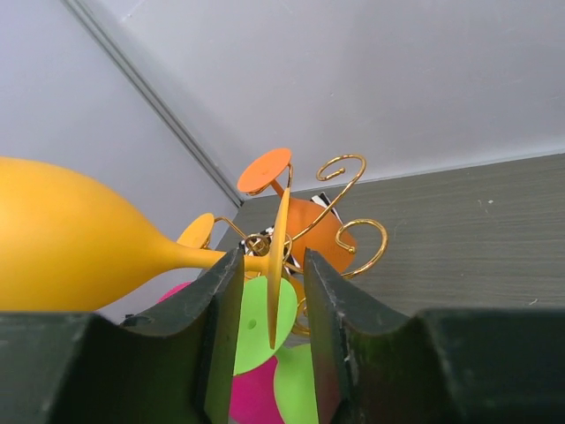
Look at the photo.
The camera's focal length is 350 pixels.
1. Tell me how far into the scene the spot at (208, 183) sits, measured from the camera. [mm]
1103 mm.
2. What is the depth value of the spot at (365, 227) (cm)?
74.8 cm.
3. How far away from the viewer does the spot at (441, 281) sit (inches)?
22.2 in.
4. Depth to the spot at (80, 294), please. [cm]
15.0 cm.
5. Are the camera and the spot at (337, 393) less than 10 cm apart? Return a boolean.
True
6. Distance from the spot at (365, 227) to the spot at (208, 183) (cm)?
55.7 cm.
